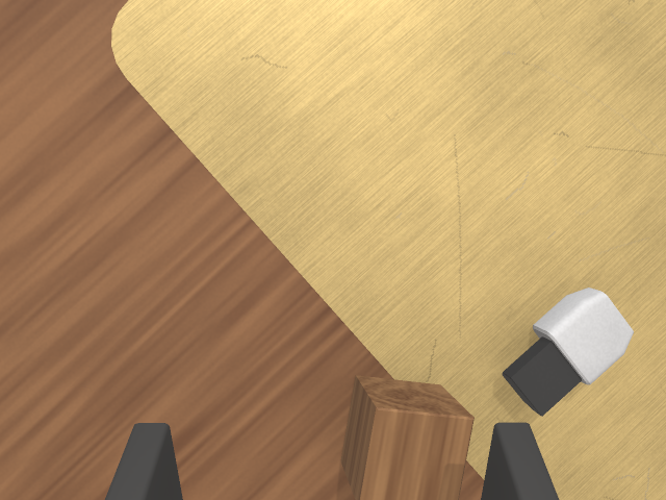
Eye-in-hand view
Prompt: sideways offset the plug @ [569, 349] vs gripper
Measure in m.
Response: right by 0.063 metres

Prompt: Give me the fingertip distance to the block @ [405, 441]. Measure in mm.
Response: roughly 24 millimetres

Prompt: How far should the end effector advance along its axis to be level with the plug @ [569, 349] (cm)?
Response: roughly 3.9 centimetres

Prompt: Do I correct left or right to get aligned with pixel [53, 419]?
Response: left

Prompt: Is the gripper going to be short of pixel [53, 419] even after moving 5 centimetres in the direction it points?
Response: no

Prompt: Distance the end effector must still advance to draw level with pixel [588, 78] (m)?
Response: roughly 0.078 metres

